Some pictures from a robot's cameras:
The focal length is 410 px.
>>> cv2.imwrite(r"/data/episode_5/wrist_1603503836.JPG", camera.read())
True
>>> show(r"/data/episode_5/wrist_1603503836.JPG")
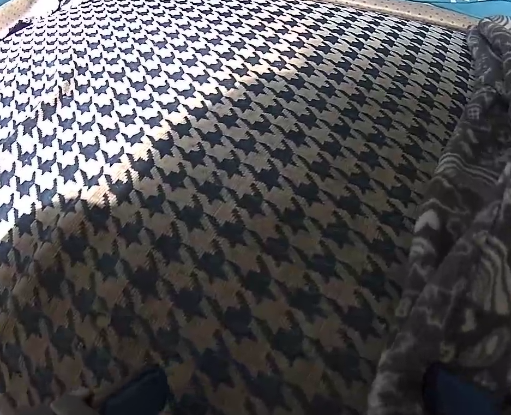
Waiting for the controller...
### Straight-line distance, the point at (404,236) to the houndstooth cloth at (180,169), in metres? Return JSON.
{"estimate_m": 0.134}

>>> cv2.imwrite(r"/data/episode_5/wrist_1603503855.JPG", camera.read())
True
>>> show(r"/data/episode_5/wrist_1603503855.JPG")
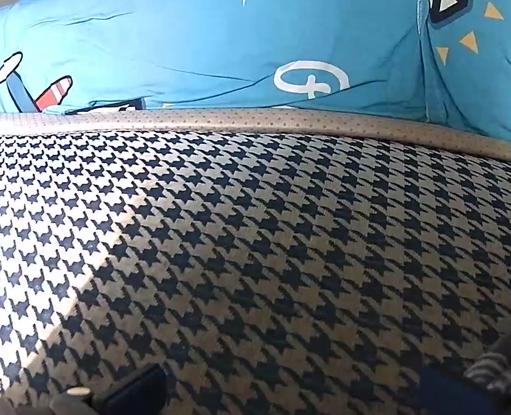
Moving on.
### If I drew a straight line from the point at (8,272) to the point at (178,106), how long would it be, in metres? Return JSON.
{"estimate_m": 0.260}

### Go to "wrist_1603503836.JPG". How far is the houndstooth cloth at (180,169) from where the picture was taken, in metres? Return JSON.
{"estimate_m": 0.242}

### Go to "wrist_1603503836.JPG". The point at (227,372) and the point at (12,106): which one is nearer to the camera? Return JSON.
{"estimate": "point at (227,372)"}

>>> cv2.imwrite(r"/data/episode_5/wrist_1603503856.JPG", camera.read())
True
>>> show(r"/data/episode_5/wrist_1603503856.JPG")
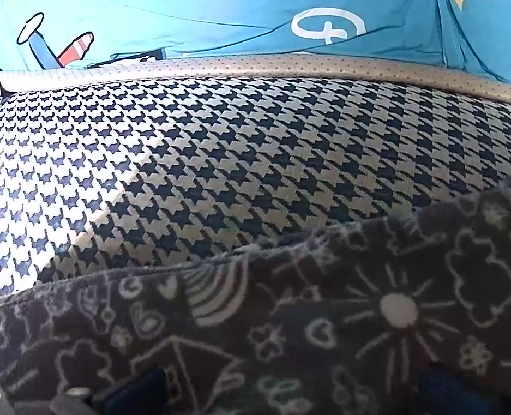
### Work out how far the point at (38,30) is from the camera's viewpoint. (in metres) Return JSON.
{"estimate_m": 0.490}

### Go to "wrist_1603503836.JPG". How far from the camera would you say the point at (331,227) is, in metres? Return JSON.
{"estimate_m": 0.208}

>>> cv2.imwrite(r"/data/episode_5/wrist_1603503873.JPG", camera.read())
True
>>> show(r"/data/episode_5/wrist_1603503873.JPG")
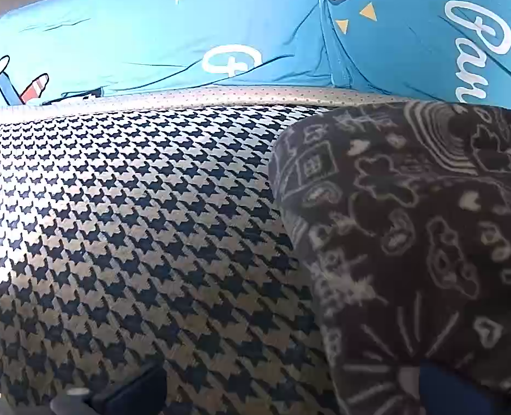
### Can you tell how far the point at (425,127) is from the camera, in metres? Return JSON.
{"estimate_m": 0.243}

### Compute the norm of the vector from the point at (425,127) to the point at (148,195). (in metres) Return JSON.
{"estimate_m": 0.214}

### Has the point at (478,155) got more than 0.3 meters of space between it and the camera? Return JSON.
{"estimate": false}

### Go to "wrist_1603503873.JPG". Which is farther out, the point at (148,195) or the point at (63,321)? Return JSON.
{"estimate": "point at (148,195)"}

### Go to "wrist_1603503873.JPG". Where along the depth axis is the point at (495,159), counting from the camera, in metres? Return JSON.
{"estimate_m": 0.236}

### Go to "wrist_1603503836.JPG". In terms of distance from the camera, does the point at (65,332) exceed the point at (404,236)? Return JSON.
{"estimate": false}

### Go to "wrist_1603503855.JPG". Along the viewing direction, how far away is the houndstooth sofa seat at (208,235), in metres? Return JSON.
{"estimate_m": 0.282}

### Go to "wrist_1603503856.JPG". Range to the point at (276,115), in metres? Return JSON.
{"estimate_m": 0.332}

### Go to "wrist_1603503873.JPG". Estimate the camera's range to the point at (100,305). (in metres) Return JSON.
{"estimate_m": 0.231}

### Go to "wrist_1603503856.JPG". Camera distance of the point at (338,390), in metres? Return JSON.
{"estimate_m": 0.124}

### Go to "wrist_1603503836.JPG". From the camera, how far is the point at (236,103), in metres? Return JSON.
{"estimate_m": 0.290}

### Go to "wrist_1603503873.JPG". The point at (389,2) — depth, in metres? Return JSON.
{"estimate_m": 0.403}

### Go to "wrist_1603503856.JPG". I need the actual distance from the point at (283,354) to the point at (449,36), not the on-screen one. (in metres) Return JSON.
{"estimate_m": 0.359}

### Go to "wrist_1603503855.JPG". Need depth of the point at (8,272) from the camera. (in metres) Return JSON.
{"estimate_m": 0.264}

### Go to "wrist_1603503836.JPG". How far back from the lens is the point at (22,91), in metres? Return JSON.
{"estimate_m": 0.324}

